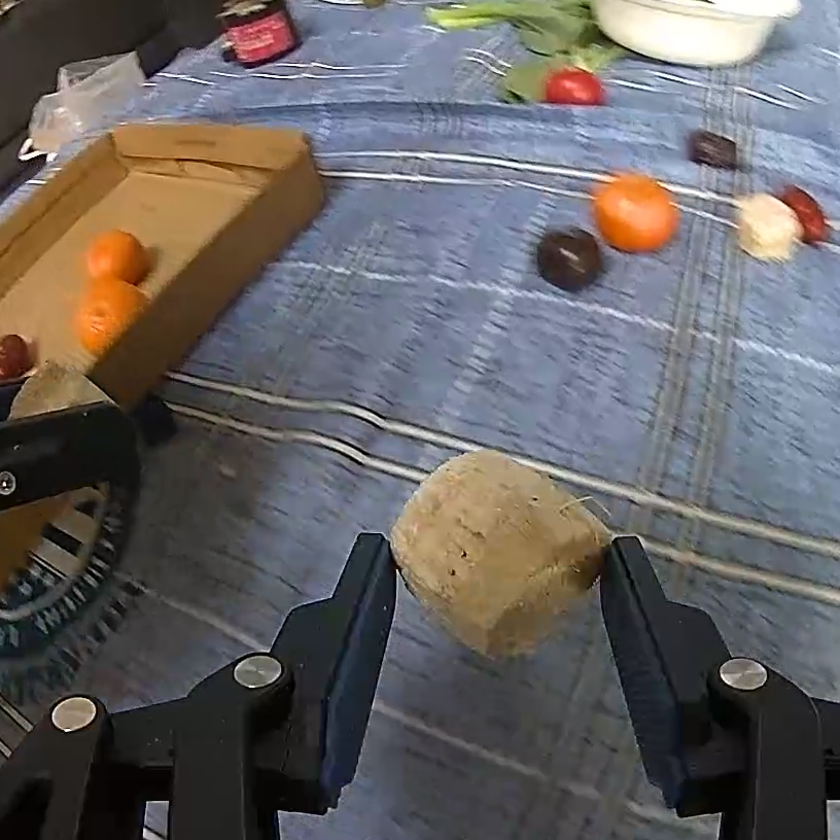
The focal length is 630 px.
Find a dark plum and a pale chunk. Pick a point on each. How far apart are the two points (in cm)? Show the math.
Dark plum: at (567, 258), depth ≈ 23.3 cm
Pale chunk: at (768, 228), depth ≈ 23.4 cm
Difference in the image plane ≈ 8.5 cm
Depth difference = 23.4 - 23.3 = 0.1 cm
Straight-line distance = √(difference in the image plane² + depth difference²) = √(8.5² + 0.1²) = 8.5 cm
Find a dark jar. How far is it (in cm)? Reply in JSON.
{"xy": [258, 32], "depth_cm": 44.2}
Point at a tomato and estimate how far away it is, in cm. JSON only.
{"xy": [572, 85], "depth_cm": 30.9}
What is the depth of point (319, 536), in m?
0.191
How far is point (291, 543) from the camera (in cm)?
19.0
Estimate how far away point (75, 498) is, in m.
0.211
